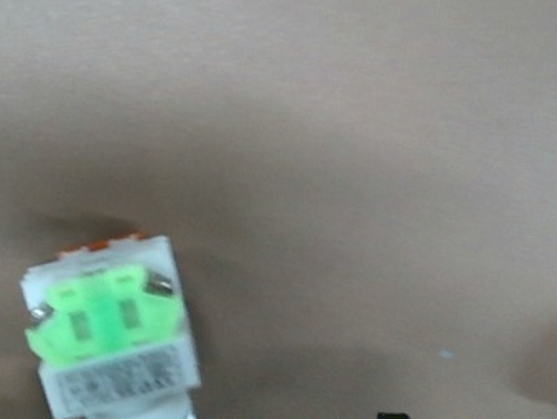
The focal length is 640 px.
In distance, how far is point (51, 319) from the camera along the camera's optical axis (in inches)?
5.83

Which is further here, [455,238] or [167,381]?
[455,238]

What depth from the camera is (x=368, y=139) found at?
179 millimetres

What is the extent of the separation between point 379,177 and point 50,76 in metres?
0.093

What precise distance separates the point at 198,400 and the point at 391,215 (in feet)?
0.258

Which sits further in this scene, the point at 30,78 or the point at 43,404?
the point at 43,404

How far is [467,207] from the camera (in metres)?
0.191

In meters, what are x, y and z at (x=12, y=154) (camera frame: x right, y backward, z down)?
(-0.069, -0.160, -0.014)

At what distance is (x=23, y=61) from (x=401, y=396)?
14.9 cm

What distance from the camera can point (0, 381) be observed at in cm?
17.7

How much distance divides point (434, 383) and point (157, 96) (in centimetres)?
12.4

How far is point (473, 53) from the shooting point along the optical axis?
0.179 metres

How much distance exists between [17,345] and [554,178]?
0.163m

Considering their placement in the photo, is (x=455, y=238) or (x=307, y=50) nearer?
(x=307, y=50)

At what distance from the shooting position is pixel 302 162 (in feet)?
0.582

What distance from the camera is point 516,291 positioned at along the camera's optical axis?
0.665ft

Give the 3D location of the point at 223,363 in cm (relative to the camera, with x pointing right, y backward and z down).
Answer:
(-1.7, -19.0, 4.5)

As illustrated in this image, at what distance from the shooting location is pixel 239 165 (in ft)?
0.570

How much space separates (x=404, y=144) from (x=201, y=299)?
0.236 feet

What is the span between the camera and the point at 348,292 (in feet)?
0.628

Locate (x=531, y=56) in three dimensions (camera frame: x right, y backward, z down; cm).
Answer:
(7.0, -18.2, -4.3)
